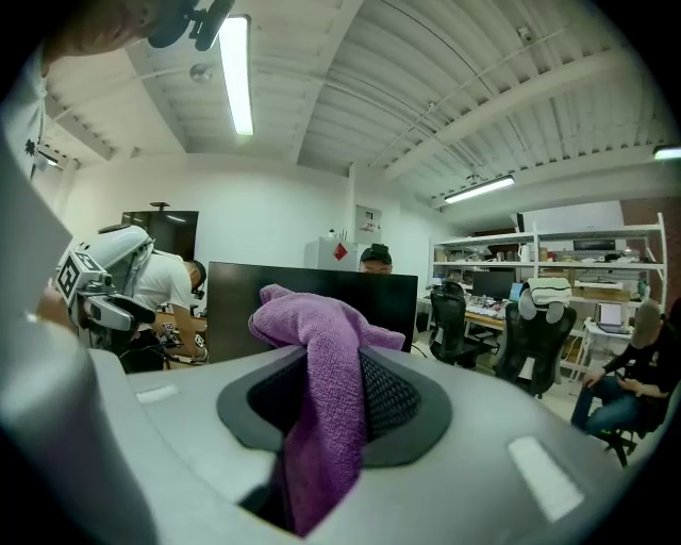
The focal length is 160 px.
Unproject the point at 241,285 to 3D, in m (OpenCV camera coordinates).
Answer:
(-0.260, 0.045, 0.383)

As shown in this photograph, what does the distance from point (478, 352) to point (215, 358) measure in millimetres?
2042

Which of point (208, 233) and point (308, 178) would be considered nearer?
point (208, 233)

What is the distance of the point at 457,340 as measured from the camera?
1.244 meters

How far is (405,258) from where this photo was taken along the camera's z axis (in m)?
2.677

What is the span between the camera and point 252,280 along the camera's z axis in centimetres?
38.0

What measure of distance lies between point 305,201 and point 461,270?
10.816ft

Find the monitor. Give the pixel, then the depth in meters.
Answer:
[310,286], 0.364 meters

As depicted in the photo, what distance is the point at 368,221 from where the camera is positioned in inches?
88.37

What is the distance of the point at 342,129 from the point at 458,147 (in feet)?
4.852

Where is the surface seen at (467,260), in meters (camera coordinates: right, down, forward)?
(2.247, -0.149, 2.388)

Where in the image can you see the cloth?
[318,382]

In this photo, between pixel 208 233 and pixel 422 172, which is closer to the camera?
pixel 208 233

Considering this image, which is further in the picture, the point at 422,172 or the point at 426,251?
the point at 426,251

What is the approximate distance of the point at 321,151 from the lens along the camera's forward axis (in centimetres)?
197.7

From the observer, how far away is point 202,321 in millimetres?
1011

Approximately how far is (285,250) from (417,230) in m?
2.380

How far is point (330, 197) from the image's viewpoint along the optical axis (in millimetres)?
2228

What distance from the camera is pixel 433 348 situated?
1.447 m
